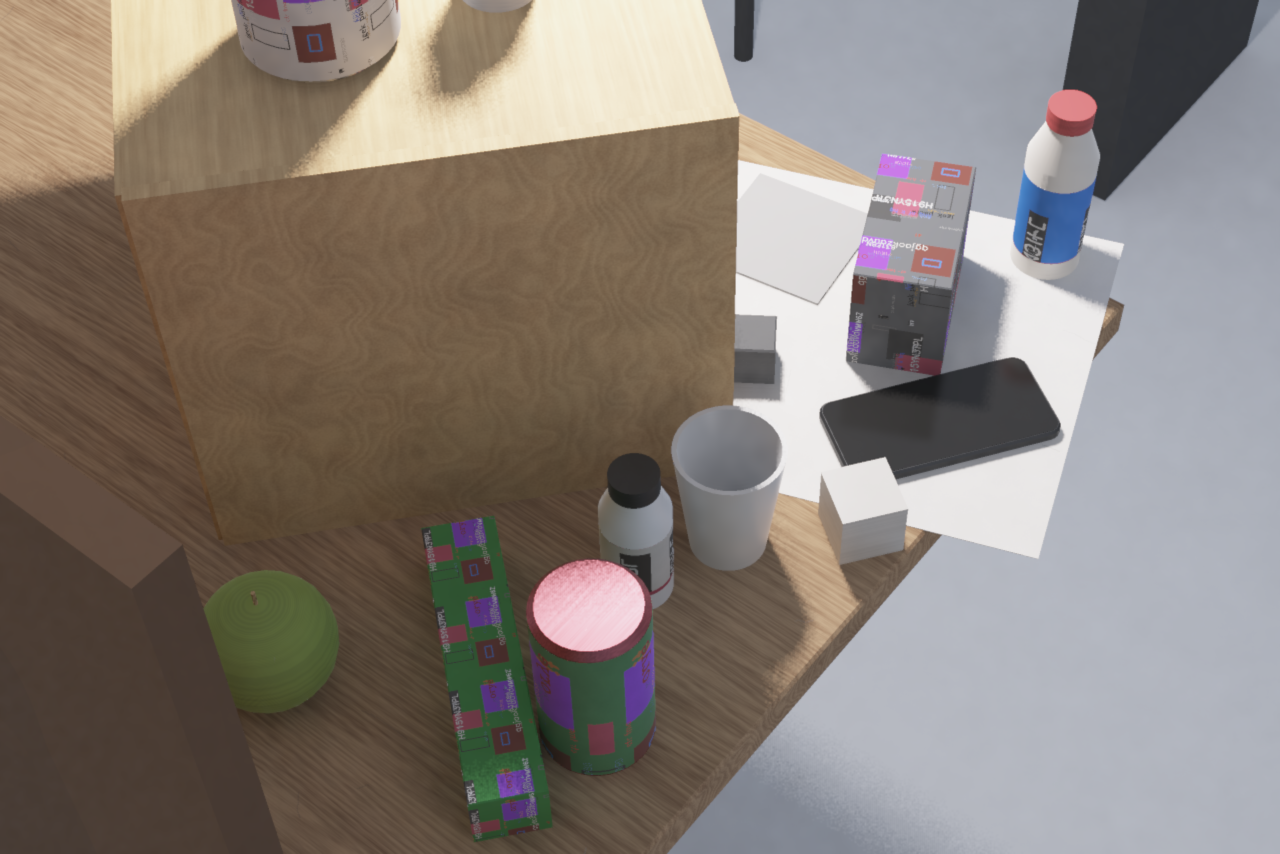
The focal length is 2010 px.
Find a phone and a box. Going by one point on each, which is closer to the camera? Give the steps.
Phone: pixel (942, 418), depth ≈ 127.2 cm
Box: pixel (486, 680), depth ≈ 111.5 cm
Depths: 111.5 < 127.2
Closer: box
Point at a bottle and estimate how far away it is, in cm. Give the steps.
Position in the image: (1056, 189)
Edge pixels: (1022, 178), (1092, 191)
Span in pixels = √((1092 - 1022)² + (191 - 178)²) = 71 px
Real span ≈ 4.5 cm
Depth = focal length × real span / span in pixels = 2010 × 4.5 / 71 = 127.4 cm
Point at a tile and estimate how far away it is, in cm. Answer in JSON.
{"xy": [794, 238], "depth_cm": 138.8}
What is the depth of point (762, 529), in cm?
118.5
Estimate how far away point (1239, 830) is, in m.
2.093
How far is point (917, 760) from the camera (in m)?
2.156
